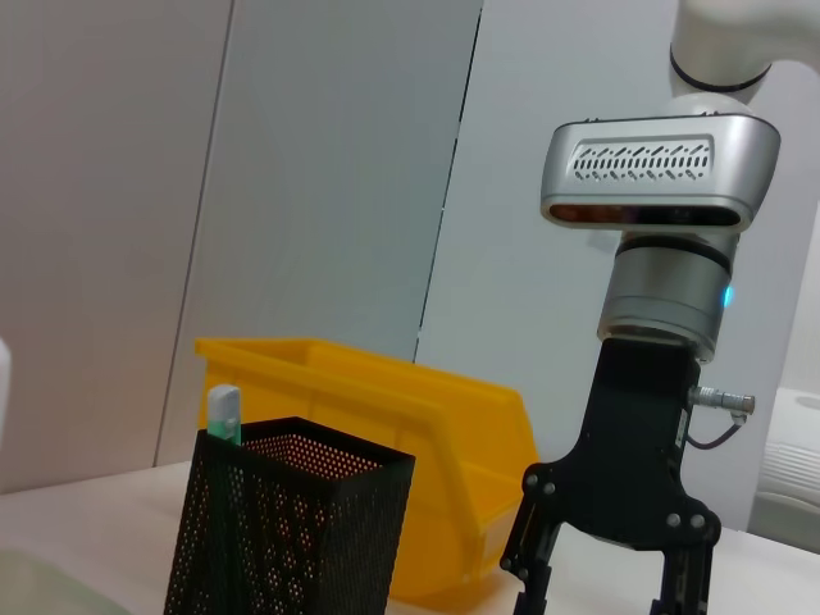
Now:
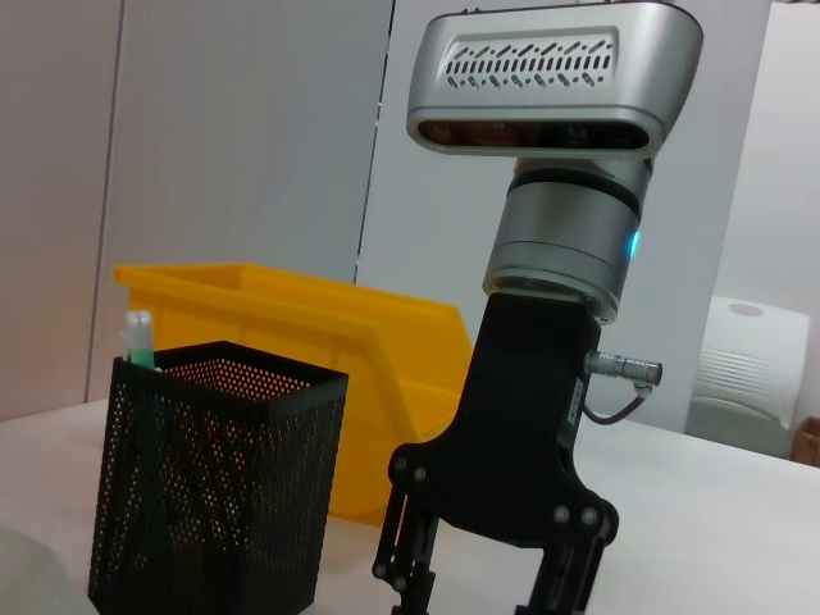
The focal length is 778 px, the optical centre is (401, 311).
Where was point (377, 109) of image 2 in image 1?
[444, 193]
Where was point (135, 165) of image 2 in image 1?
[218, 243]
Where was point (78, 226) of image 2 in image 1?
[162, 298]
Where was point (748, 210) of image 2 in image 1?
[817, 301]
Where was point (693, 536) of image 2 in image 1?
out of view
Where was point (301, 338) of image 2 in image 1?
[368, 417]
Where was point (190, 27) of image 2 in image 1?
[276, 117]
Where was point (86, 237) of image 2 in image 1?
[168, 309]
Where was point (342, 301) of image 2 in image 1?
[406, 380]
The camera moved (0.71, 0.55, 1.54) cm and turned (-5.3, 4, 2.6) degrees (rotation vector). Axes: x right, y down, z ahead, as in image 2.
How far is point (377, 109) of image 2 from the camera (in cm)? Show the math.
In image 1: (444, 193)
Lens distortion: small
Without the rotation = (444, 193) rotated by (5.3, -4, -2.6) degrees = (383, 118)
Disparity in y = 118 - 109 = 9 px, too small to triangulate
Depth by eye ~ 93.1 cm
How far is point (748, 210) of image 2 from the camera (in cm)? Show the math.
In image 1: (817, 301)
Lens distortion: small
Without the rotation = (817, 301) rotated by (5.3, -4, -2.6) degrees = (750, 213)
Disparity in y = 213 - 210 = 3 px, too small to triangulate
Depth by eye ~ 273.9 cm
